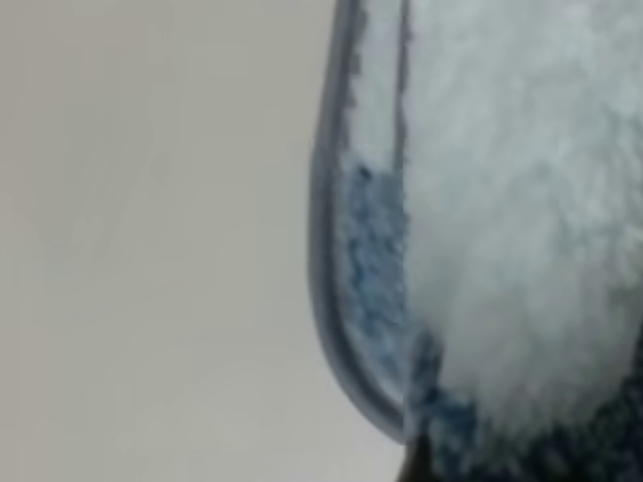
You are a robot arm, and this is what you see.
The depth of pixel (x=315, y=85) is 24 cm.
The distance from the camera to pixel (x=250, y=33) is 24 cm.
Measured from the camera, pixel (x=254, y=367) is 25 cm away.
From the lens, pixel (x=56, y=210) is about 28 cm away.
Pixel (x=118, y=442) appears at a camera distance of 28 cm.
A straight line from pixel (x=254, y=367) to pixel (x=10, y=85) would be 9 cm long.
